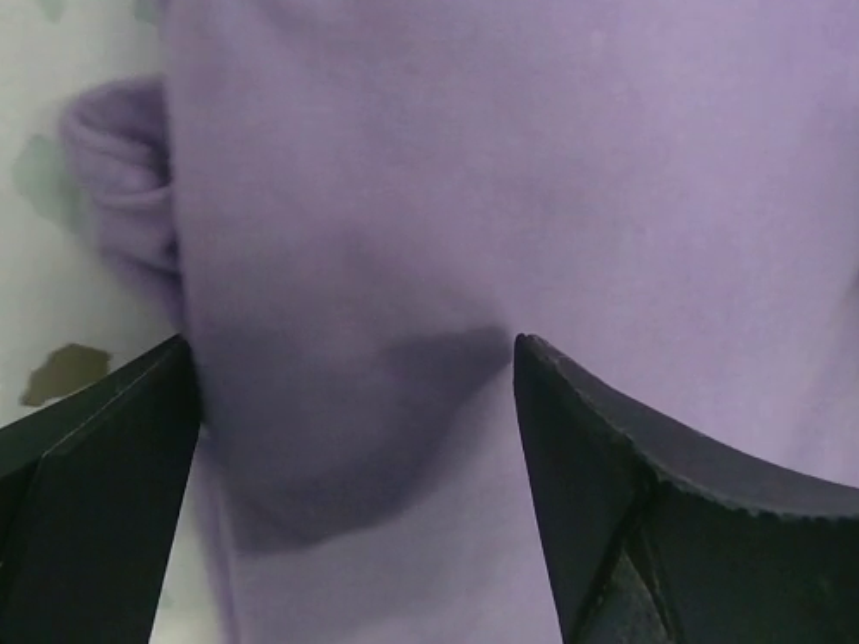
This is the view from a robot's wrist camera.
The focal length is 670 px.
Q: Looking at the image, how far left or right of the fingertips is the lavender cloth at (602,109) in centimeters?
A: right 6 cm
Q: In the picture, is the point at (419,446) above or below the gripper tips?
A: below
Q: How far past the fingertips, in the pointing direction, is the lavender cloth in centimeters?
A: about 4 cm
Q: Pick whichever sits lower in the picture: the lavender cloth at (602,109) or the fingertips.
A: the fingertips
